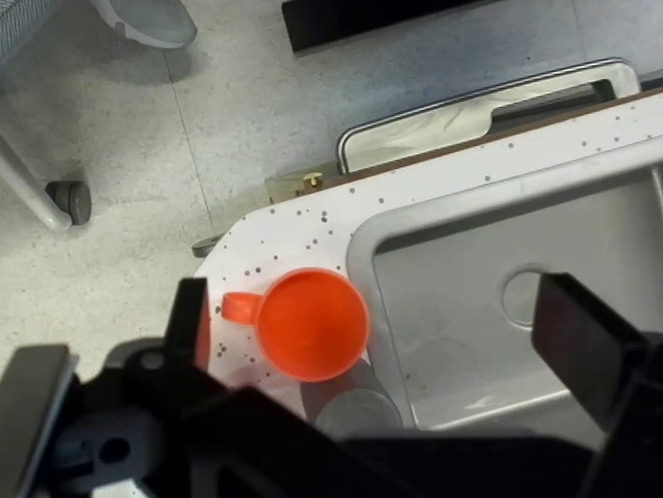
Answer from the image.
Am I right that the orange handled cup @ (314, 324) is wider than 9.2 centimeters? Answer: No
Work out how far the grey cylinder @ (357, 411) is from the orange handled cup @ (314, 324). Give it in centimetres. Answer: 4.9 centimeters
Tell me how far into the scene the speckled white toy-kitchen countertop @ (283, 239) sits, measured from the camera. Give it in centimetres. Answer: 34.1 centimeters
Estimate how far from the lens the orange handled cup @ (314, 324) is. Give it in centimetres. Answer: 30.6 centimeters
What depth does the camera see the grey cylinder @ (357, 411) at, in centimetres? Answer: 27.6 centimeters
